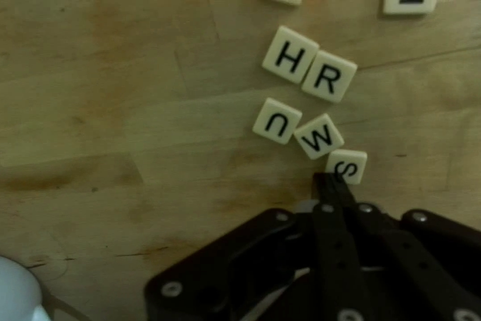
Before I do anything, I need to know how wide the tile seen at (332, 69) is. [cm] 1.9 centimetres.
